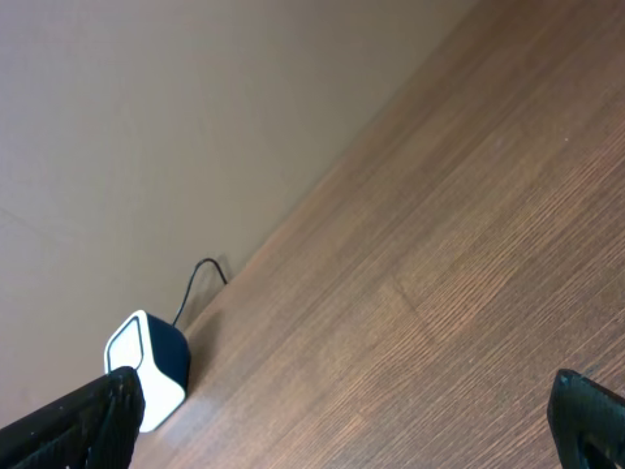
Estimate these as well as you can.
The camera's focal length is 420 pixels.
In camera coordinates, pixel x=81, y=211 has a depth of 0.58 meters.
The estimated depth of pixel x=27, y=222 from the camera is 0.58 meters.
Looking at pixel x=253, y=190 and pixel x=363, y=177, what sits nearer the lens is pixel x=363, y=177.
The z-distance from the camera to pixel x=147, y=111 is 0.55 meters.
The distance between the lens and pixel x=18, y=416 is 0.67 meters.
